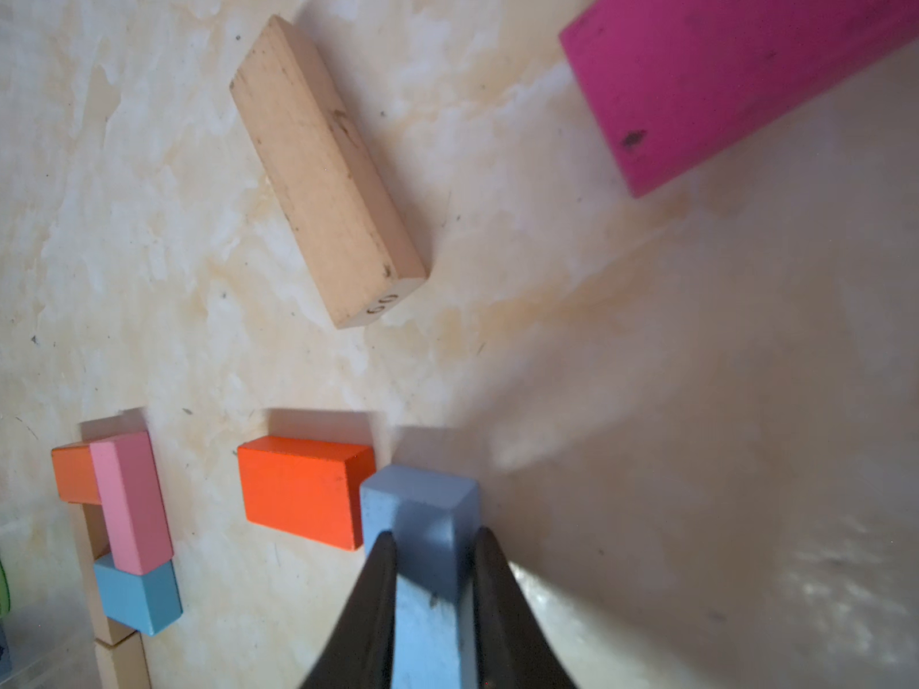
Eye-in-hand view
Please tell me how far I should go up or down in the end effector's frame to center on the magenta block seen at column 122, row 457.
Down: 3.8cm

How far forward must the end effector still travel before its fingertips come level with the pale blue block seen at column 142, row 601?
Around 4.8cm

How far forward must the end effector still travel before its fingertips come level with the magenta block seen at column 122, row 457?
Around 7.3cm

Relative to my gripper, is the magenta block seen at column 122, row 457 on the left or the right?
Left

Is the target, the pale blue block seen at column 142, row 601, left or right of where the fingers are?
Left

